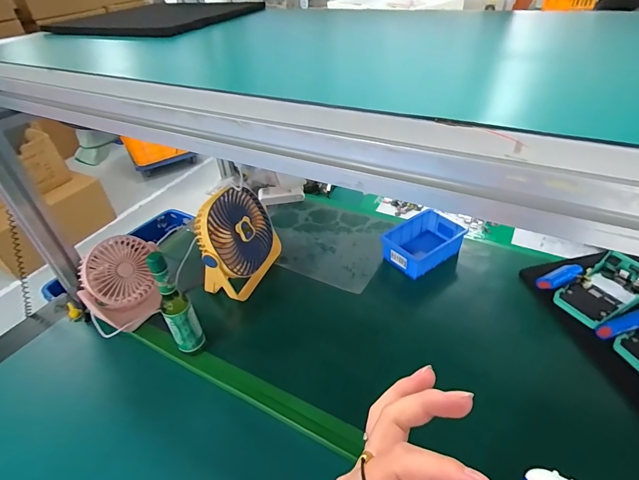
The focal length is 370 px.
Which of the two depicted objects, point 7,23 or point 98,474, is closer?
point 98,474

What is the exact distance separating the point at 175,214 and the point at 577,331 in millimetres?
1089

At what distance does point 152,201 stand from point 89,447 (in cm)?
188.3

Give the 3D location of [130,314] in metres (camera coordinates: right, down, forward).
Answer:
(-0.304, 0.119, 0.596)

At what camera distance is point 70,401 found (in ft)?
1.971

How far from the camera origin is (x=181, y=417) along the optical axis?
709 millimetres

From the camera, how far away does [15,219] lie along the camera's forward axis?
576 mm

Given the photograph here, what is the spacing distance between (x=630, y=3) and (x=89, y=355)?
1.117 m

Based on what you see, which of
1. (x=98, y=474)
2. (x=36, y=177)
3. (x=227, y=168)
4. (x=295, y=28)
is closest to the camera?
(x=98, y=474)

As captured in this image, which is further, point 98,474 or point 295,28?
point 295,28

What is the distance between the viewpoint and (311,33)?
839 mm

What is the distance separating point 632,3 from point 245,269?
2.774 feet

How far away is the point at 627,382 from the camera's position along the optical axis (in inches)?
19.23

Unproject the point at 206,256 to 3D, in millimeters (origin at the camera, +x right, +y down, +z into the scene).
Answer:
(-181, 26, 593)

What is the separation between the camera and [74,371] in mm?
584

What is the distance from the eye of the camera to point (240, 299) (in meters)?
0.645

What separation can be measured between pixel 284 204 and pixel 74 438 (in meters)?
0.589

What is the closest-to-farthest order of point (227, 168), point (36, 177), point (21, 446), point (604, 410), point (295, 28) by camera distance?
point (604, 410) < point (21, 446) < point (295, 28) < point (227, 168) < point (36, 177)

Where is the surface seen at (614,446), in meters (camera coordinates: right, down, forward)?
(0.349, 0.243, 0.437)

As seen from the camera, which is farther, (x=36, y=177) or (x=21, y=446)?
(x=36, y=177)

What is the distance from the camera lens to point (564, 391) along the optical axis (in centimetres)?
49.6

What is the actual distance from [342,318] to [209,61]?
61.0 cm

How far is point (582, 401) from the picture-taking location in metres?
0.481
